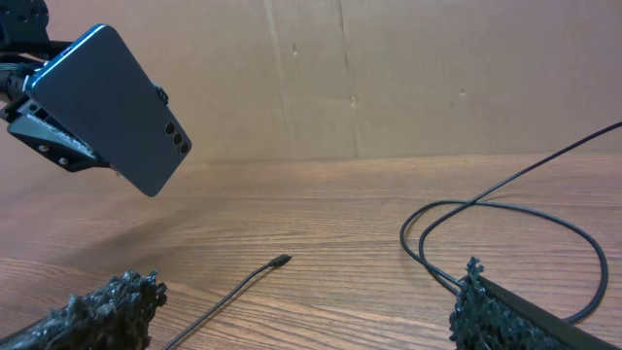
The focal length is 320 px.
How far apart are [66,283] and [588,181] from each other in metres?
0.745

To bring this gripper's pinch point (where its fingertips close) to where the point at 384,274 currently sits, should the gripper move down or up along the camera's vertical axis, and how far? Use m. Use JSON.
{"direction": "down", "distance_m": 0.077}

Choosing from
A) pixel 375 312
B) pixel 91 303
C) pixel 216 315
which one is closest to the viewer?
pixel 91 303

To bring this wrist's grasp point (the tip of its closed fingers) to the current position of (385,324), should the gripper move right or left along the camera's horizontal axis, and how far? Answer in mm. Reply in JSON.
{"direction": "right", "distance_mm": 72}

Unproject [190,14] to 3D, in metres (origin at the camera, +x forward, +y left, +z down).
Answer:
(0.648, 0.242, -0.330)

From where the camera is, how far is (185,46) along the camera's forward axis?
68.3cm

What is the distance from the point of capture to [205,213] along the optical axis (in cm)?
55.6

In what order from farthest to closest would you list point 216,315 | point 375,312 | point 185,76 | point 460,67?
point 185,76 > point 460,67 > point 216,315 > point 375,312

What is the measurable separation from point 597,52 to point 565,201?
235 mm

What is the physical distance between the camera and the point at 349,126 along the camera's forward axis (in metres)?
0.631

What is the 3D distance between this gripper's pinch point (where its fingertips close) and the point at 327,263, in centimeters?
29.7

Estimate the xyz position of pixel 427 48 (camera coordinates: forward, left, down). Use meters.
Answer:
(0.528, -0.200, -0.211)

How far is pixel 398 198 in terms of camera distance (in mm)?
482

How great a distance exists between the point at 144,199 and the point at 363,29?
0.552m

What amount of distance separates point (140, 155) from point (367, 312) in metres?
0.264

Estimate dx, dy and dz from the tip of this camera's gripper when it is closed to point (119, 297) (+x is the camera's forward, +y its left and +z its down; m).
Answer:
(-0.018, 0.046, -0.005)

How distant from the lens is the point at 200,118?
2.458 feet

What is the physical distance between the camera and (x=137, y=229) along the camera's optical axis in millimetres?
548

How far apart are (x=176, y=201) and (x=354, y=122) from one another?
387 millimetres

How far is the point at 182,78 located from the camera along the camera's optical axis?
720mm

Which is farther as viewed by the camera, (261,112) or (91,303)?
(261,112)

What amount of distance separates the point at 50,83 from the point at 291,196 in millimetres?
388

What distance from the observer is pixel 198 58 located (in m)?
0.685

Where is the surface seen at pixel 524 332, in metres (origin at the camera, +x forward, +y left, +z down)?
(0.068, -0.047, 0.034)

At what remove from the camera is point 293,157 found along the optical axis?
70.5 centimetres

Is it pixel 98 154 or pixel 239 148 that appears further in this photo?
pixel 239 148

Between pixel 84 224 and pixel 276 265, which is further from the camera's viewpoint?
pixel 84 224
